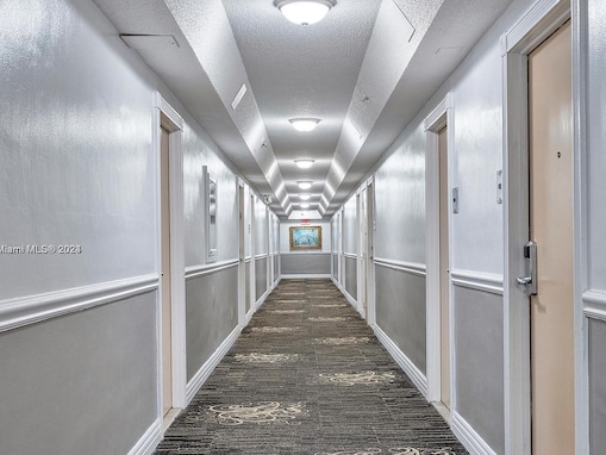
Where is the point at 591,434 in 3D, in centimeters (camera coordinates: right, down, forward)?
(97, 70, 195)

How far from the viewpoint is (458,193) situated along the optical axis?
12.7 feet

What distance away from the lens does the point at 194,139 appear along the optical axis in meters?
5.33

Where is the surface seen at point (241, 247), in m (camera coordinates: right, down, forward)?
(-0.99, 0.32, 9.40)

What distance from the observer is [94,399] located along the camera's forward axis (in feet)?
8.74

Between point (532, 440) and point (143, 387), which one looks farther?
point (143, 387)

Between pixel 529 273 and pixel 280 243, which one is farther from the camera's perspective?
pixel 280 243

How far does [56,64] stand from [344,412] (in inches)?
125

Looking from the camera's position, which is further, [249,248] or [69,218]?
[249,248]

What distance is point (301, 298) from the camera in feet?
46.5

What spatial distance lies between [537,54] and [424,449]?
92.4 inches

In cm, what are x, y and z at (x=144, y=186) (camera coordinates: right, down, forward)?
(-96, -25, 359)

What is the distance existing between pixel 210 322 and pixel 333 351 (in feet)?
5.69

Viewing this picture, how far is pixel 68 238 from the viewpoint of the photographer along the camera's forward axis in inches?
94.3

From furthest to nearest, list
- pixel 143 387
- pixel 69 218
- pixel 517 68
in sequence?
pixel 143 387
pixel 517 68
pixel 69 218

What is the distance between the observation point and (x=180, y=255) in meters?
4.59

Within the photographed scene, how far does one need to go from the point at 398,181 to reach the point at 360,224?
4.47m

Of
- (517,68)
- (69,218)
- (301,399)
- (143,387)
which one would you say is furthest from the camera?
(301,399)

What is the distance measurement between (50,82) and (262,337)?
247 inches

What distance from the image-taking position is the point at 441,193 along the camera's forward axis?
4.76 m

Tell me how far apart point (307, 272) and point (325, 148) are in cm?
1469

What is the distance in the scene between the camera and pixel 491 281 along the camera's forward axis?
10.3 feet

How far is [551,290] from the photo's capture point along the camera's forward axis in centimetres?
260
